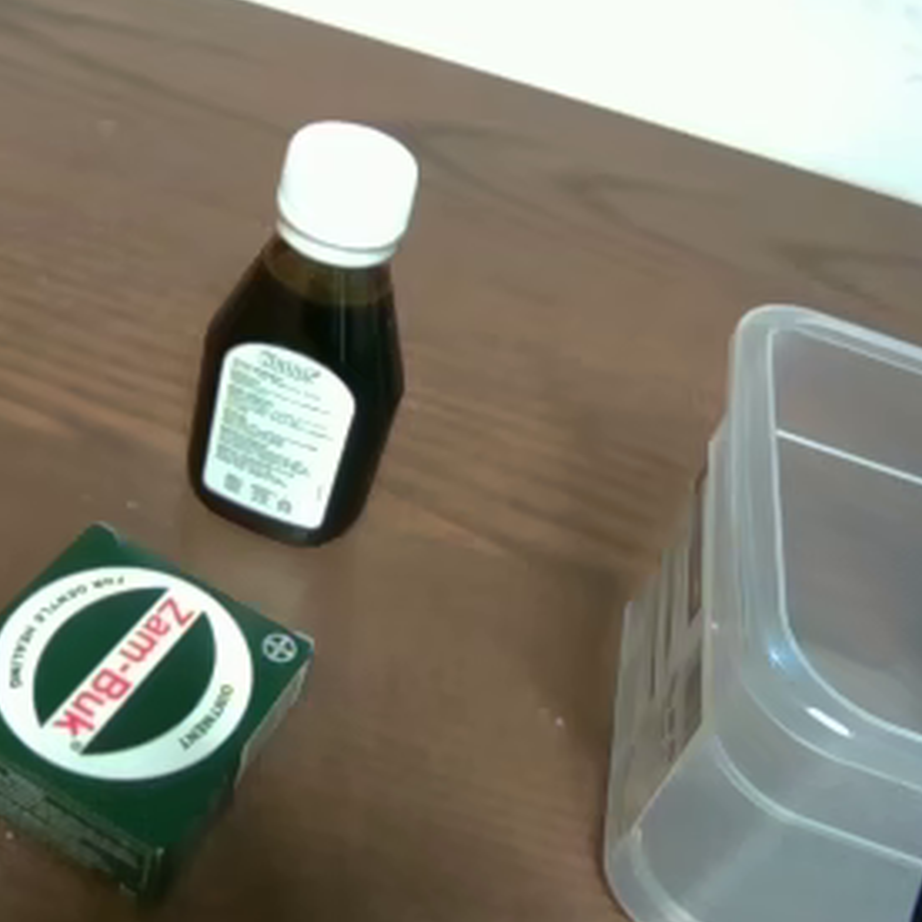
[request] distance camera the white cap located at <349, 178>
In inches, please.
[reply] 9.5 in.
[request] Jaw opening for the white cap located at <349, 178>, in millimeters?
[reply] Just about 29 mm.
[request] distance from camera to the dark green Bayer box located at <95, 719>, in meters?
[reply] I'd estimate 0.229 m.
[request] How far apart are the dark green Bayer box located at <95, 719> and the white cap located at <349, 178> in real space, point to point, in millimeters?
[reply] About 130 mm apart.
